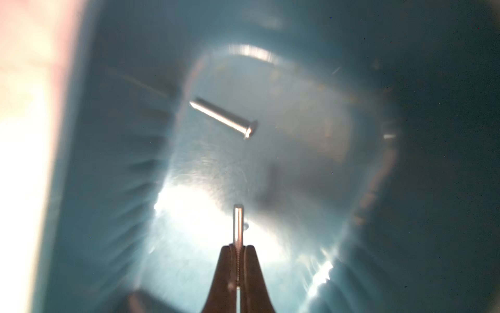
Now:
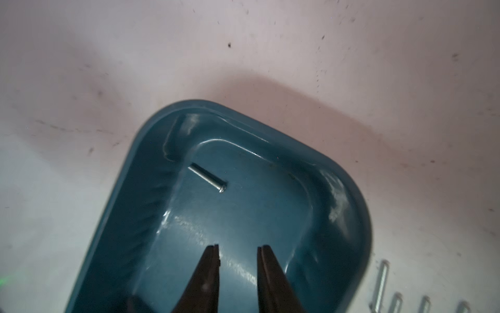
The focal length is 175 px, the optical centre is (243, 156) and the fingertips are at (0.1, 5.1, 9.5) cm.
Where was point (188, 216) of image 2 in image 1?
[199, 180]
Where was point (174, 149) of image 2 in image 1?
[163, 72]
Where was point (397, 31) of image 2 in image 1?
out of view
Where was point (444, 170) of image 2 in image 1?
out of view
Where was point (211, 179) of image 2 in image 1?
[229, 120]
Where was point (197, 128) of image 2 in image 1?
[197, 31]
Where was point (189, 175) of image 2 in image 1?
[194, 117]
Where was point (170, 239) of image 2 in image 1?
[177, 214]
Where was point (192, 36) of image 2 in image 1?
out of view
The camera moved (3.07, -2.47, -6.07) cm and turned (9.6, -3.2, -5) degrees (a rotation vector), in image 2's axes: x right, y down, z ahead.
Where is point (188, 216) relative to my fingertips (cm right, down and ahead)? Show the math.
Same point in image 1: (199, 180)
Lens distortion: small
With the camera's turn undone = (199, 180) rotated by (-9.6, 3.2, 5) degrees = (205, 207)
Shift in x = 205 - 188 = 17 px
Pixels from centre = 205 - 243 = -38 px
Depth = (focal length * move right - pixels from centre * move ahead) / shift = (175 * 3.07 - (-38) * (-6.07)) / 17 = (537.25 - 230.66) / 17 = 306.59 / 17 = 18.0 cm
Right of the camera: about -5.6 cm
Down from the camera: about 5.8 cm
From the fingertips = (right, down, depth) - fingertips = (-5.6, 5.8, 18.0) - (0.1, 5.1, 9.5) = (-5.7, 0.7, 8.5) cm
Between the fingers? no
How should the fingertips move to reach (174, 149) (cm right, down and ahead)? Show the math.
Same point in image 1: (163, 72)
Lens distortion: small
With the camera's turn undone = (163, 72) rotated by (-9.6, 3.2, 5) degrees = (185, 101)
Shift in y = 101 - 149 = -48 px
Pixels from centre = 101 - 156 = -55 px
Depth = (focal length * move down - pixels from centre * move ahead) / shift = (175 * (-2.47) - (-55) * (-6.07)) / (-48) = (-432.25 - 333.85) / (-48) = -766.1 / (-48) = 16.0 cm
Right of the camera = (x - centre x) * depth / focal length = (174 - 243) * 16.0 / 175 = -6.3 cm
Down from the camera = (y - centre y) * depth / focal length = (149 - 156) * 16.0 / 175 = -0.6 cm
From the fingertips = (right, down, depth) - fingertips = (-6.3, -0.6, 16.0) - (0.1, 5.1, 9.5) = (-6.4, -5.7, 6.5) cm
Between the fingers? no
